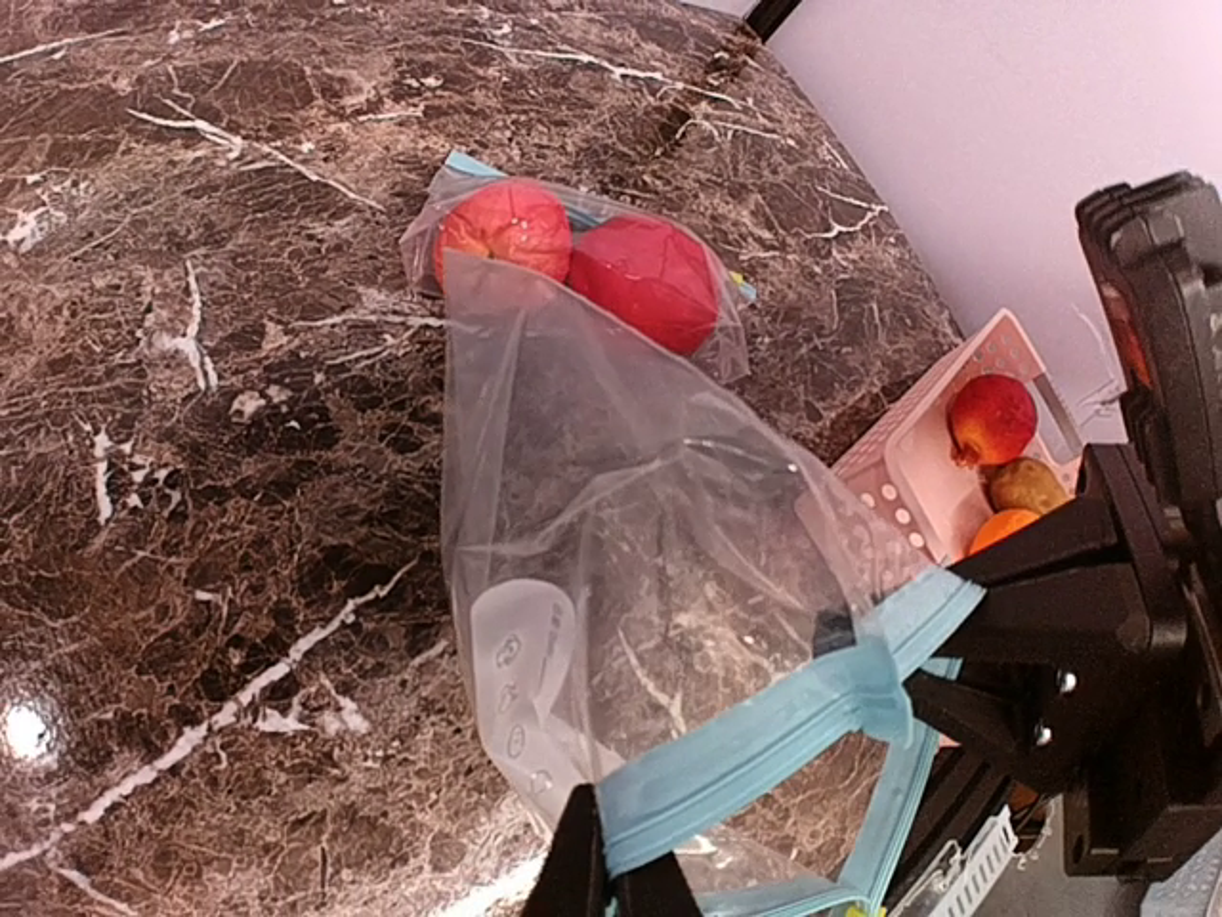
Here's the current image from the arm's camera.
gripper opening for the red fruit seen at <638, 266>: 7.2 centimeters
distance from camera to the pink basket: 44.9 centimeters
the red fruit seen at <638, 266> camera range: 28.1 centimeters
